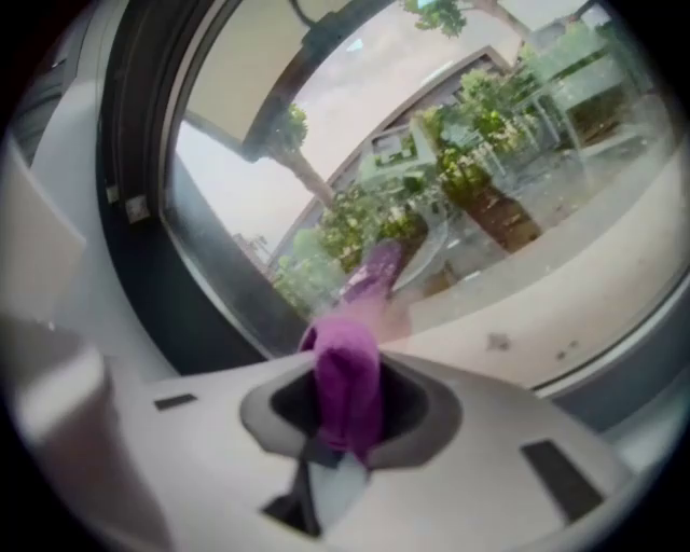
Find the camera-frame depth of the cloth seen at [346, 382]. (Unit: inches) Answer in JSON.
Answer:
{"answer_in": 3.0}
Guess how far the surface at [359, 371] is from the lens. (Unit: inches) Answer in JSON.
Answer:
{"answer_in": 3.0}
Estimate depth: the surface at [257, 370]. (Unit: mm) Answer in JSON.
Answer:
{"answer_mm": 66}
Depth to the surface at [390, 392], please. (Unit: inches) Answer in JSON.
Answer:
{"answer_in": 3.1}
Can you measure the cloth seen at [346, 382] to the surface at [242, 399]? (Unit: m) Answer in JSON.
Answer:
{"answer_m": 0.052}
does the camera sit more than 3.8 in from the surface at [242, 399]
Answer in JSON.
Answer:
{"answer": false}
